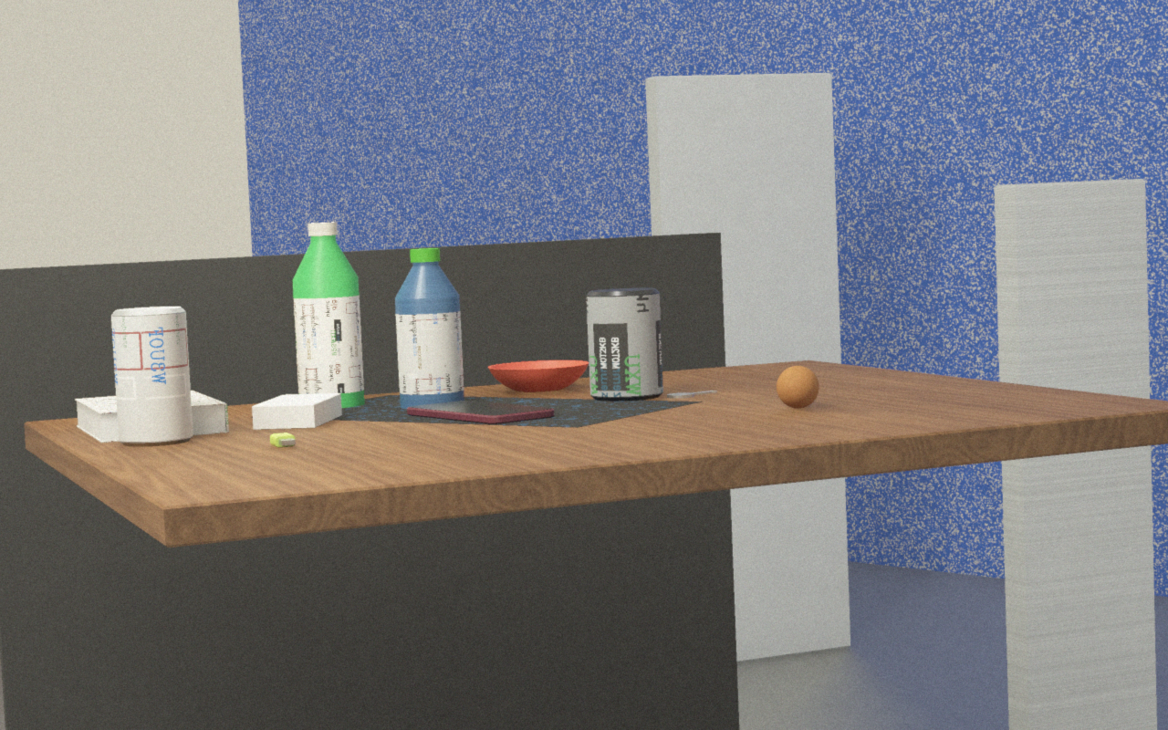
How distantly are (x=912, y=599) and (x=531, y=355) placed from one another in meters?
2.716

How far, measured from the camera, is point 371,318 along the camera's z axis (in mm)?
2532

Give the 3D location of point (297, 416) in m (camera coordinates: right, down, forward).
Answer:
(-0.269, 0.048, 1.949)

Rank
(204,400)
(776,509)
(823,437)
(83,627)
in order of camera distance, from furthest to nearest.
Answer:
(776,509), (83,627), (204,400), (823,437)

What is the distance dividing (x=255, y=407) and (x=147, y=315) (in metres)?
0.159

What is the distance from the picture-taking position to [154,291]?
7.968 ft

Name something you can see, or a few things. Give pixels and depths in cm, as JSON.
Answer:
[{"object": "can", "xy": [624, 344], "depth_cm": 207.0}, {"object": "key", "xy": [688, 395], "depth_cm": 208.9}]

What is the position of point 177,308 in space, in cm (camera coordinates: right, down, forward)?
(-36.5, -5.0, 186.6)

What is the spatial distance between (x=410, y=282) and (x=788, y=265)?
2490 millimetres

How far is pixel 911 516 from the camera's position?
217.07 inches

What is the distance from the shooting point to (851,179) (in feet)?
18.214

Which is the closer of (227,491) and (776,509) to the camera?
(227,491)

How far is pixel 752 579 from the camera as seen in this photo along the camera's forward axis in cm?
450.7

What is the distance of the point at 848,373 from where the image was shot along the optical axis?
2.282 metres

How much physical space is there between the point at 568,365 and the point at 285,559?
474 mm

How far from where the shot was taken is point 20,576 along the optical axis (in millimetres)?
2388

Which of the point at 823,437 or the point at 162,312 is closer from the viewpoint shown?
the point at 823,437

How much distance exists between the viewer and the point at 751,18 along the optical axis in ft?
18.833
